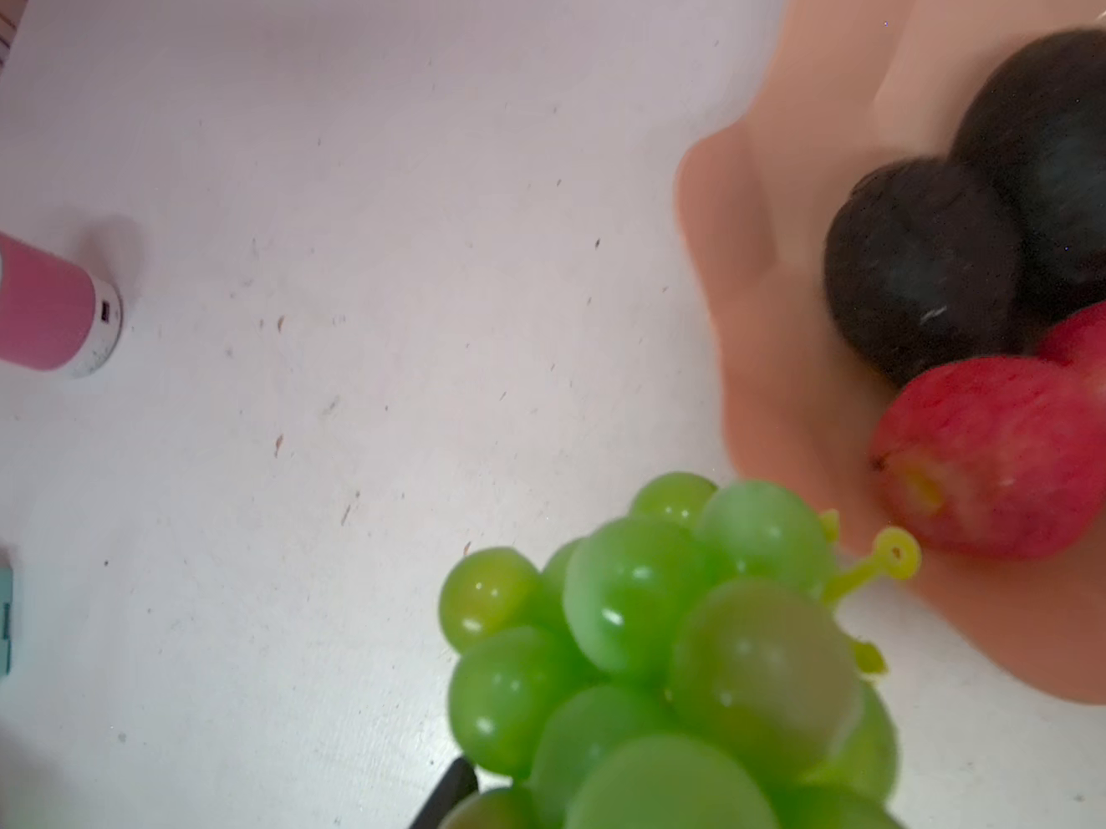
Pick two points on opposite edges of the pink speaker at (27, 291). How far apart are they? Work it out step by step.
Real size ~ 6.0 cm
Edge pixels: (6, 361), (40, 249)
Apparent size = sqrt((40 - 6)**2 + (361 - 249)**2) = 117 px
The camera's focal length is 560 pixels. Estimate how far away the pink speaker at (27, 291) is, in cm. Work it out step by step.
Depth = focal length * real size / apparent size = 560 * 6.0 / 117 = 28.7 cm
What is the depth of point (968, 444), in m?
0.150
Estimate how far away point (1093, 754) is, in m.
0.198
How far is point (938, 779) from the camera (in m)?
0.208
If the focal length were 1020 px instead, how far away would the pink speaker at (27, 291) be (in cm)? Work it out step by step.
Depth = focal length * real size / apparent size = 1020 * 6.0 / 117 = 52.3 cm
